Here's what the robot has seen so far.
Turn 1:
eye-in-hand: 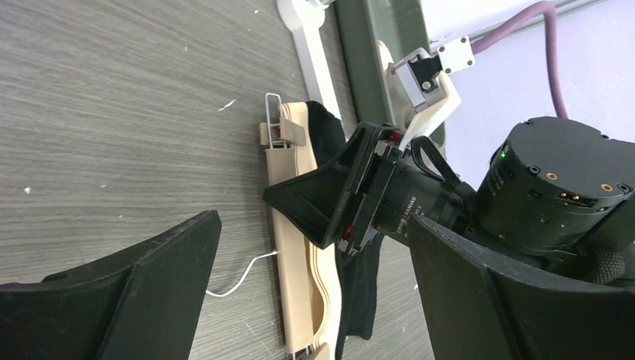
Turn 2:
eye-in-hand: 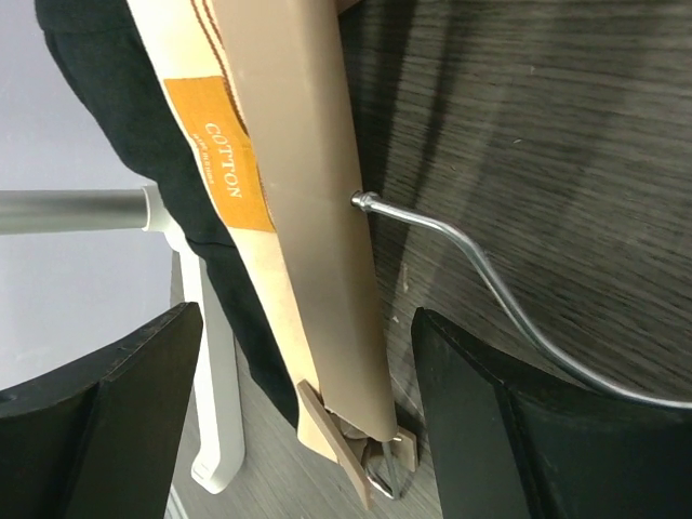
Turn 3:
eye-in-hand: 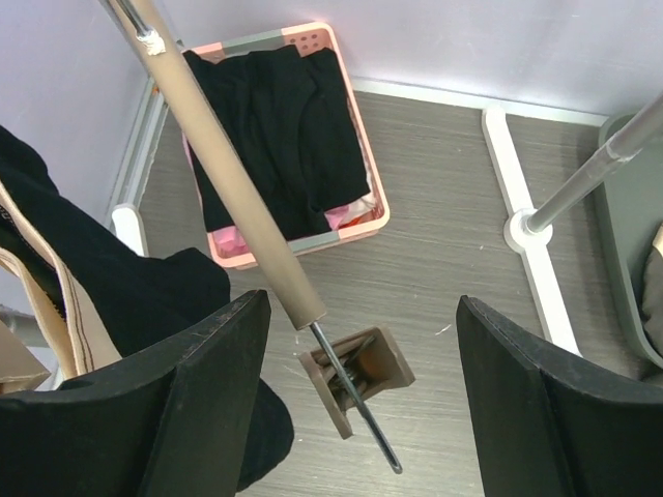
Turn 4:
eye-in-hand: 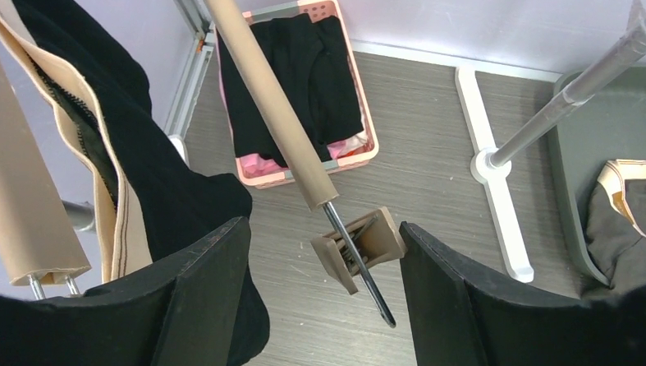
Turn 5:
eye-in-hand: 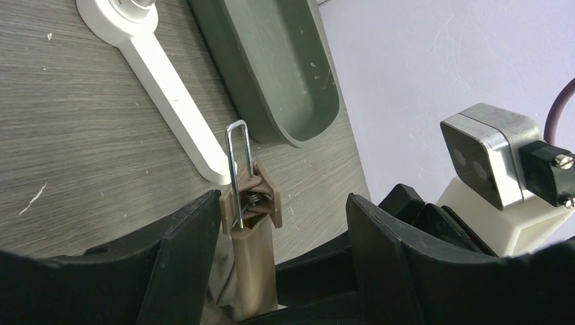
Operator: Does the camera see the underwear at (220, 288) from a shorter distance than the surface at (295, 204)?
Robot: yes
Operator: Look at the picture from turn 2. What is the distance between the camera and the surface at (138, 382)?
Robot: 3.7 inches
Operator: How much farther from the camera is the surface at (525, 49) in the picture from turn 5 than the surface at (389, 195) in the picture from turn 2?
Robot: 16.8 inches
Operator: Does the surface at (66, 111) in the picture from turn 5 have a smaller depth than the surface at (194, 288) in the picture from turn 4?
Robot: no
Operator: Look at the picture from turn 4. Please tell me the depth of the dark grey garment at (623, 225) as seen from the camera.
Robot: 19.9 inches
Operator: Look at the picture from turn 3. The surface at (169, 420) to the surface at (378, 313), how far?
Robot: 20.1 inches
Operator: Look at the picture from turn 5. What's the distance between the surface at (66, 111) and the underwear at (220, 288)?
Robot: 7.3 inches
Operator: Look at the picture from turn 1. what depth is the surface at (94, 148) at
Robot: 8.1 inches
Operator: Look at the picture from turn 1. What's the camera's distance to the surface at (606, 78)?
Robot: 27.1 inches
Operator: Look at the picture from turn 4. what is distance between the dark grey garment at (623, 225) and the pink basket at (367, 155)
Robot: 15.3 inches
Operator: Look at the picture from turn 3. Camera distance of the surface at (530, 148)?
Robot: 24.9 inches
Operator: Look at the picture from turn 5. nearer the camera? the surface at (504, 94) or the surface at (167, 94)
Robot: the surface at (167, 94)
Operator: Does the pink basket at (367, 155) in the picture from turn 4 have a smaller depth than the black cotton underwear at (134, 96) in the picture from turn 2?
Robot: no
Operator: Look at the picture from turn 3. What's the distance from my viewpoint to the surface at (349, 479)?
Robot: 20.8 inches
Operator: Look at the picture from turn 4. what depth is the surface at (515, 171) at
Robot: 23.3 inches
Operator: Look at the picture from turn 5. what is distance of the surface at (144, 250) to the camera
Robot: 2.9 inches
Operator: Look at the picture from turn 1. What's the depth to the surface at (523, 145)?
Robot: 6.2 inches
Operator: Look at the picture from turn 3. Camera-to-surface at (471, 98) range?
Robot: 25.8 inches
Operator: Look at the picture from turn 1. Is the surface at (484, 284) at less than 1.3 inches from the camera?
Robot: no
